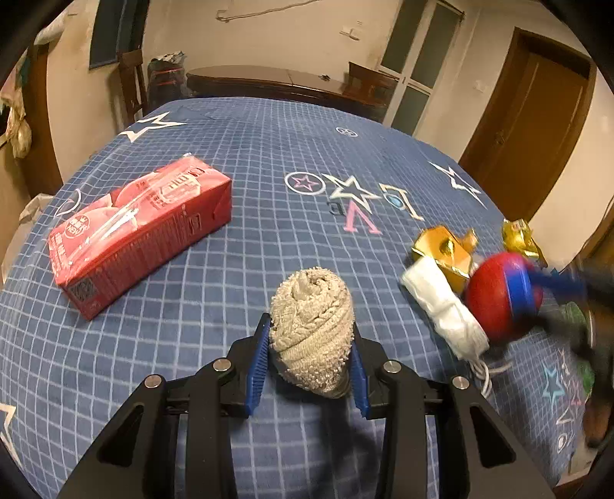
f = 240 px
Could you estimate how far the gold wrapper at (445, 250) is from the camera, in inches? 6 inches
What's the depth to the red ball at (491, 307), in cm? 13 centimeters
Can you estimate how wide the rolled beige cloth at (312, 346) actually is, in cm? 4 centimeters
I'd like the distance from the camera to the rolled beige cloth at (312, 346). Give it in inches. 4 inches
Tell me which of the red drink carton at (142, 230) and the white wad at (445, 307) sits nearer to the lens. the red drink carton
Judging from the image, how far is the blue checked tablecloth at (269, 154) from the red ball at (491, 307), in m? 0.26 meters
